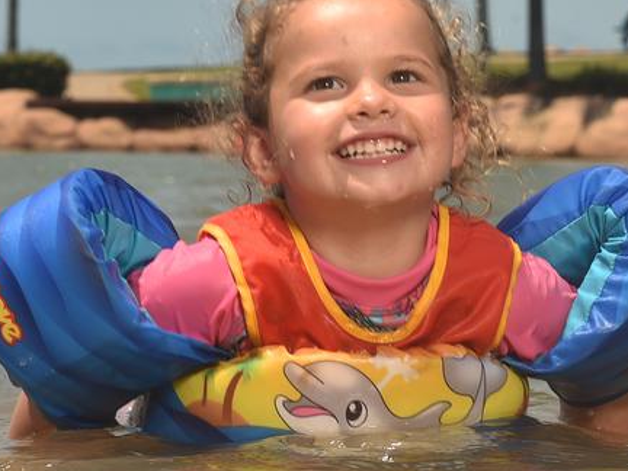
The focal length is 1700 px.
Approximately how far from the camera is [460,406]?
384cm

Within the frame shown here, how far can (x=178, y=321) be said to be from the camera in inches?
148

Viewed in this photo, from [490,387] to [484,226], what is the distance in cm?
38

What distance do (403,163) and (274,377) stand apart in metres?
0.55

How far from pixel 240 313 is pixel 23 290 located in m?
0.47

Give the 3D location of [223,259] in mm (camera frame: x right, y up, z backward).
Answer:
(-200, -53, -3751)

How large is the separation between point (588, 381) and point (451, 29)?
91cm

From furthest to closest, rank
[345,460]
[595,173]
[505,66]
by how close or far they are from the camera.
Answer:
[505,66] → [595,173] → [345,460]

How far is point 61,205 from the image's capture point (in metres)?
3.73

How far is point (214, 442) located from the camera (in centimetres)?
379

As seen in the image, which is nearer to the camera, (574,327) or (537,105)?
(574,327)

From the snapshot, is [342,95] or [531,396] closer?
[342,95]

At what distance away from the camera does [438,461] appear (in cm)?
350

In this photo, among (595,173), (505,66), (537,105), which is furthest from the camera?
(505,66)

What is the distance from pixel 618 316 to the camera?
3.85 m

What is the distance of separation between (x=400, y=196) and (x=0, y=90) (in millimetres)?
29118

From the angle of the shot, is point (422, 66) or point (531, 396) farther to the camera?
point (531, 396)

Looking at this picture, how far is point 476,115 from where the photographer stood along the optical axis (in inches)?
163

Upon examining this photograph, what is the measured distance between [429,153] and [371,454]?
693 millimetres

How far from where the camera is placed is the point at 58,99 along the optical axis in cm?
3118

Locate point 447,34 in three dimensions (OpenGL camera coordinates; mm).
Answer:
(319, 483, -4071)

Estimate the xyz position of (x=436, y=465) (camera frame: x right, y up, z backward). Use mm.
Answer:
(248, -466, -3446)

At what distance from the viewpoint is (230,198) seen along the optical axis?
13.8 ft
